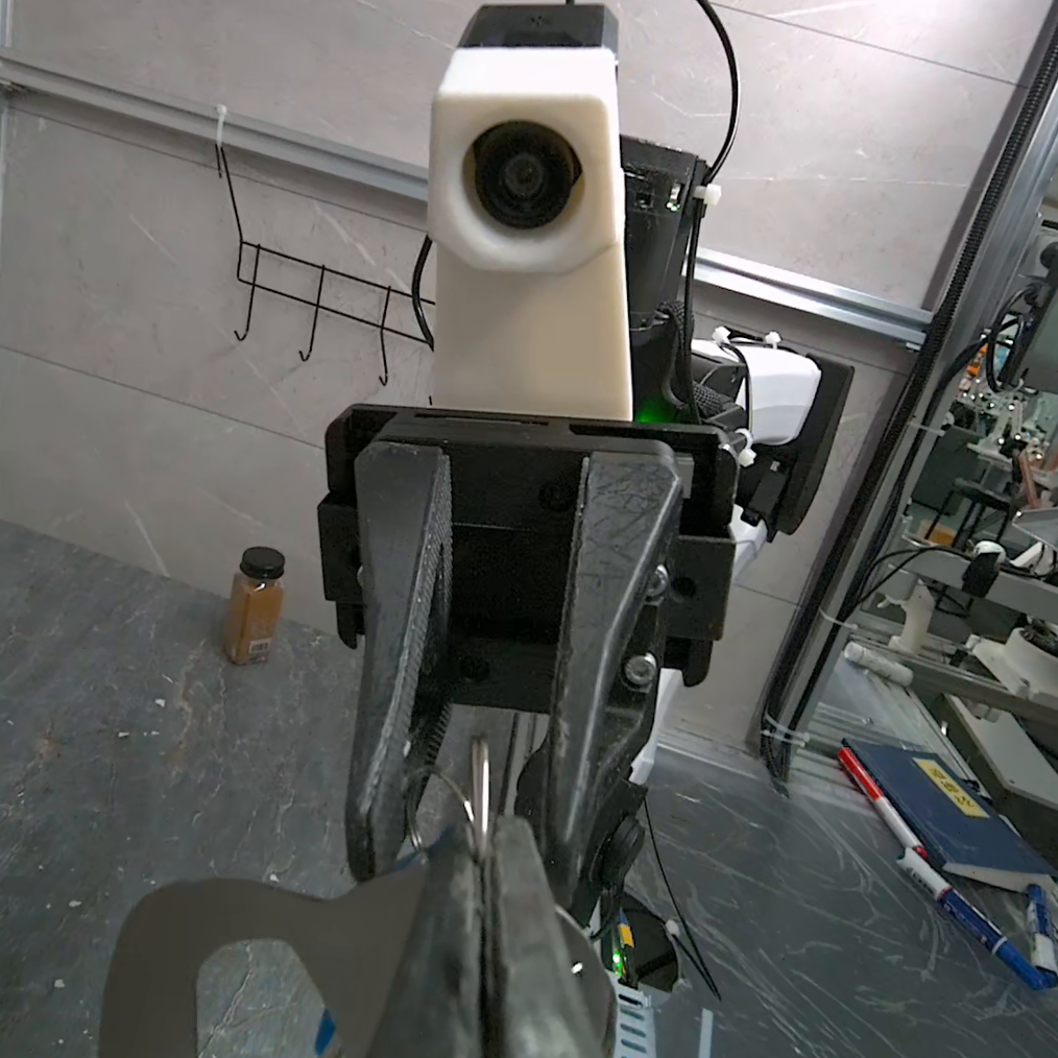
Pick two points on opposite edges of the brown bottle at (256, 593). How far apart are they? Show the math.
Actual span ~ 11.5 cm
Edge pixels: (246, 662), (264, 547)
Apparent span = sqrt((264 - 246)**2 + (662 - 547)**2) = 116 px
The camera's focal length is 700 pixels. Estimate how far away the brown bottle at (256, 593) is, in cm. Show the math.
Depth = focal length * actual span / apparent span = 700 * 11.5 / 116 = 69.4 cm
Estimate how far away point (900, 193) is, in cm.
66.4
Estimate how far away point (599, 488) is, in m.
0.144
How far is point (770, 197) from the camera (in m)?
0.682
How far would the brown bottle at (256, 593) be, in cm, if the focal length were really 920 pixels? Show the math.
Depth = focal length * actual span / apparent span = 920 * 11.5 / 116 = 91.2 cm
